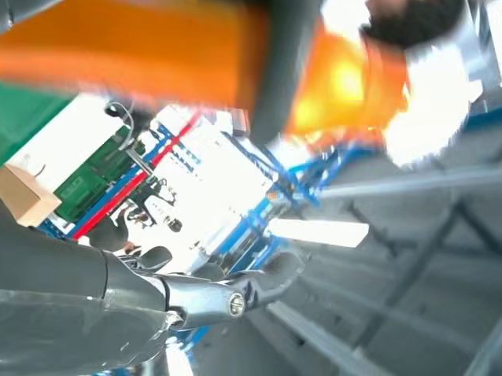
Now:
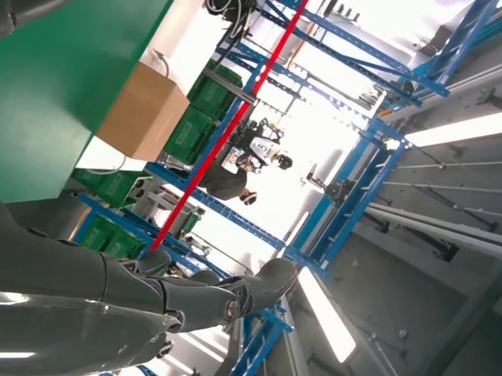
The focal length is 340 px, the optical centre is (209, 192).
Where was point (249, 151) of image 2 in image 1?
[142, 207]
